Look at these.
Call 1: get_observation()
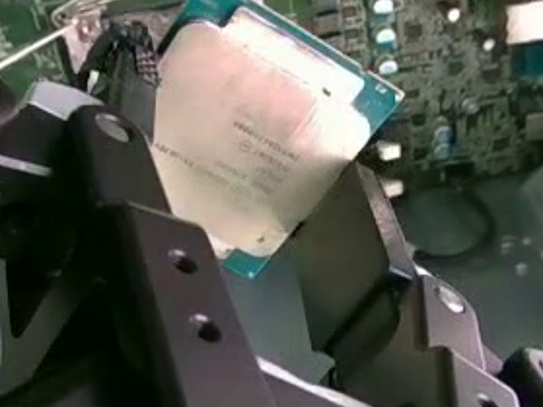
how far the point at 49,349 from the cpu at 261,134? Roughly 7.1cm in a straight line.
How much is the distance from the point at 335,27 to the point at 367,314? Close to 22.7cm.
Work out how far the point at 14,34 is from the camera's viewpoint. 33.9cm from the camera.
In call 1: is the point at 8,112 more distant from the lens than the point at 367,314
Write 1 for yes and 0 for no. 0
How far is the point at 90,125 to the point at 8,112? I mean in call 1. About 1.2cm, straight-line.
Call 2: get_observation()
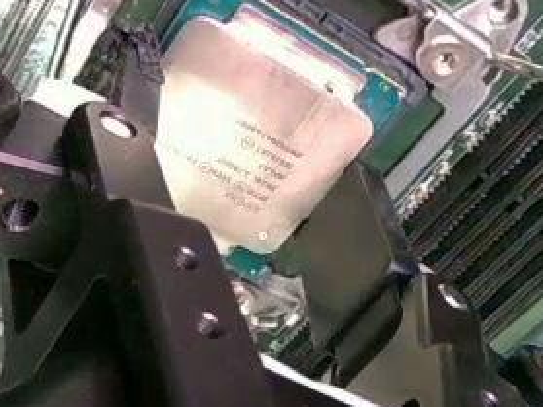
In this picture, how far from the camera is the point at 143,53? It's roughly 14.0cm from the lens.
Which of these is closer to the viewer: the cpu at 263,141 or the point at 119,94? The point at 119,94.
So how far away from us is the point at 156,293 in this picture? It's roughly 8.0cm from the lens.
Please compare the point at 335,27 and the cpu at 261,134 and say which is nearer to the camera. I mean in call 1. Pretty sure it's the cpu at 261,134.
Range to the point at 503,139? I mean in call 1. Depth: 38.4cm.
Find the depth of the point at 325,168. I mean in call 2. It's roughly 16.0cm from the lens.
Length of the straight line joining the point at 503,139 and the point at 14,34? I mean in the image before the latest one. Estimated: 23.6cm.
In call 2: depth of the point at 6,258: Close to 10.9cm.
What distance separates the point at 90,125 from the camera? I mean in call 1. I'd say 11.1cm.
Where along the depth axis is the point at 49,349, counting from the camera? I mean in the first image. Close to 9.6cm.
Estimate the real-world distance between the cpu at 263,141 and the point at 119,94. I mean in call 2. Roughly 3.5cm in a straight line.
